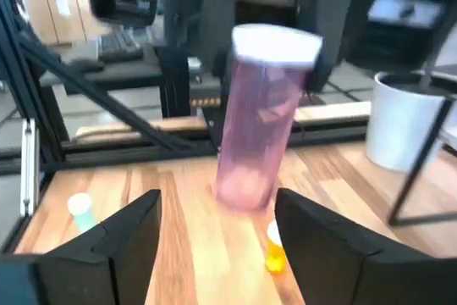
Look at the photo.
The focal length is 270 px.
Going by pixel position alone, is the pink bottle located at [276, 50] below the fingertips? No.
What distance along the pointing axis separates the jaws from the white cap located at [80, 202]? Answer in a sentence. The forward offset of the white cap located at [80, 202] from the gripper's fingertips along the approach axis is 8.1 inches.
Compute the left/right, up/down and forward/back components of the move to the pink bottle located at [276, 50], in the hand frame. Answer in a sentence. Along the gripper's own axes, the pink bottle located at [276, 50] is offset from the fingertips by 0.5 inches right, 2.2 inches up and 0.5 inches back.
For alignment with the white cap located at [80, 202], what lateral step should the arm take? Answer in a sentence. Compared with the fingertips, the white cap located at [80, 202] sits off to the side by 6.0 inches left.
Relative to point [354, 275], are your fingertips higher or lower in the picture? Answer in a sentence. In the picture, the fingertips appear higher than point [354, 275].
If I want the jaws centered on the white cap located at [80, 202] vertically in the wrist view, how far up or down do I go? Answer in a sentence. The up/down offset of the white cap located at [80, 202] from the tool axis, in the gripper's frame, is 4.8 inches down.
